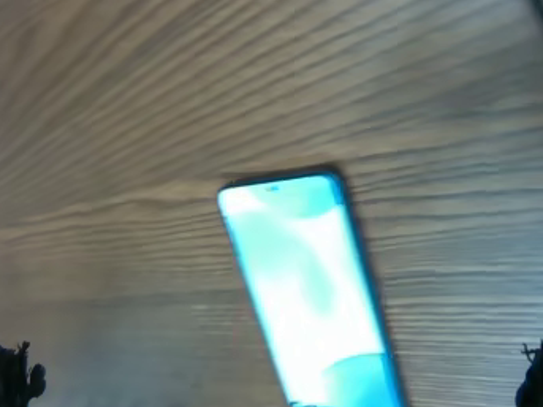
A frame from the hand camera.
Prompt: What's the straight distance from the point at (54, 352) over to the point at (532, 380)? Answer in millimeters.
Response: 449 mm

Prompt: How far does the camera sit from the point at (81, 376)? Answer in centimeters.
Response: 45.1 cm

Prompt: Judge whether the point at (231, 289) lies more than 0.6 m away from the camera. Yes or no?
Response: no

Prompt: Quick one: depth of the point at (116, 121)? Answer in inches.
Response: 12.3 in

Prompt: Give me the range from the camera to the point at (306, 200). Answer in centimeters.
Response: 25.5 cm

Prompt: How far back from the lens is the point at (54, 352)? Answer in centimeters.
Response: 46.0 cm

